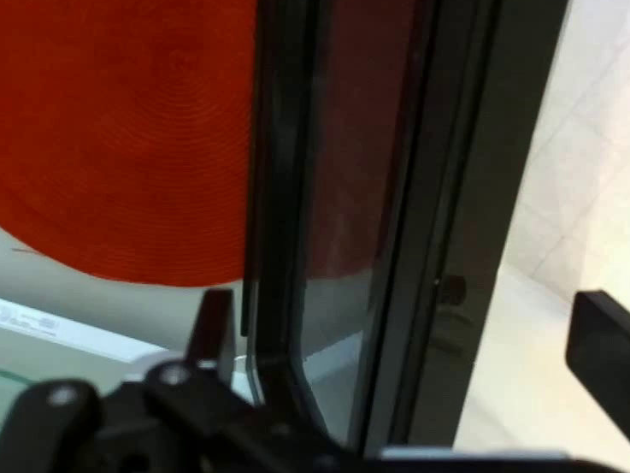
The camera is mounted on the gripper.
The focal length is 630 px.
### Which is the more distant of the spot at pixel (434, 365) and the spot at pixel (146, 232)?
the spot at pixel (146, 232)

### How far does the spot at pixel (69, 121) lie from the point of view of this shot?
44.0 centimeters

### Tell me how far into the scene the spot at pixel (581, 143) sits, measured from the camera.
144.4 centimeters

### Estimate depth: the spot at pixel (134, 99).
44.6 centimeters

### what depth is the spot at pixel (90, 96) at
43.6 centimeters

